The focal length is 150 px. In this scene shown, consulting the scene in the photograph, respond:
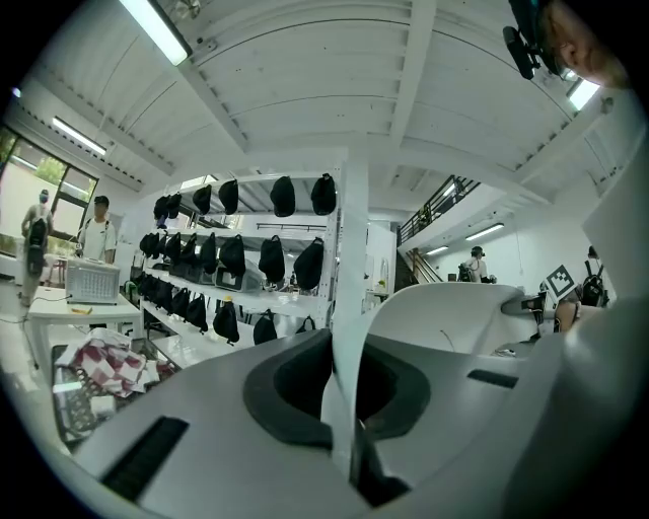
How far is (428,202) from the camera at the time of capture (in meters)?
4.411

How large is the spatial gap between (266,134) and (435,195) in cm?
475.2

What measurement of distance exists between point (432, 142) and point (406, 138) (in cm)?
34.0

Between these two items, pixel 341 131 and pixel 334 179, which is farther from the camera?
pixel 341 131

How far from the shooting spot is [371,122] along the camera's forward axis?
4.324ft

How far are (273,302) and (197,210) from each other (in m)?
1.729

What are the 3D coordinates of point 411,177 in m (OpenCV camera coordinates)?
(3.971, -3.712, 6.166)

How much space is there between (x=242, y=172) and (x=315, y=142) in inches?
188.29

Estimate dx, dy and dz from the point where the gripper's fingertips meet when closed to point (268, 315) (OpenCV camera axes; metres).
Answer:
(-0.325, 0.269, 0.669)

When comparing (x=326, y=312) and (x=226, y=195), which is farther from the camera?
(x=226, y=195)

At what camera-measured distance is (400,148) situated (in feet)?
4.708

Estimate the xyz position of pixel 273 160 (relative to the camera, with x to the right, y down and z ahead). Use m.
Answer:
(-0.687, -1.256, 1.742)

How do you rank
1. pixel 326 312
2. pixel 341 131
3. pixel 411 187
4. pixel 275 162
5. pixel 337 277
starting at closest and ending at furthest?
pixel 326 312, pixel 337 277, pixel 341 131, pixel 275 162, pixel 411 187

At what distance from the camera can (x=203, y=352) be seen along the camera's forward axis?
0.782 meters

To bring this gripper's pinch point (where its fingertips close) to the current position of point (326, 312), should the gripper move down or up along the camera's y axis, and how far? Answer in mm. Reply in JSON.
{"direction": "down", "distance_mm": 243}

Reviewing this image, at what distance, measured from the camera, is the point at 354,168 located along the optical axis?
4.690 ft

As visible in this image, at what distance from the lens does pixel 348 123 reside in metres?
1.373

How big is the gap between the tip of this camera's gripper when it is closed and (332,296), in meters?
1.218

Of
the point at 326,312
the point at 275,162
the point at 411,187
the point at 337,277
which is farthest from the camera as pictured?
the point at 411,187

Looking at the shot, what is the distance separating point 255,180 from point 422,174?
756.3cm

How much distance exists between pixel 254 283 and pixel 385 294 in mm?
2505

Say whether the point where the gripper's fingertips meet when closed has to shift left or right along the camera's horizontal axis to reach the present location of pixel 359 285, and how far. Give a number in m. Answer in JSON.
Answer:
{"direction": "right", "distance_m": 0.271}

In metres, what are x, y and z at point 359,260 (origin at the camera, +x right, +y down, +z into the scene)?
(0.285, 0.025, 1.292)

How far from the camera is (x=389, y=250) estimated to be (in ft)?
10.771

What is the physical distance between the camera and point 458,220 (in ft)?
9.166

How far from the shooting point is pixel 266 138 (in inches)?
64.10

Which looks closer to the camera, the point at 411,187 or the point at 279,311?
the point at 279,311
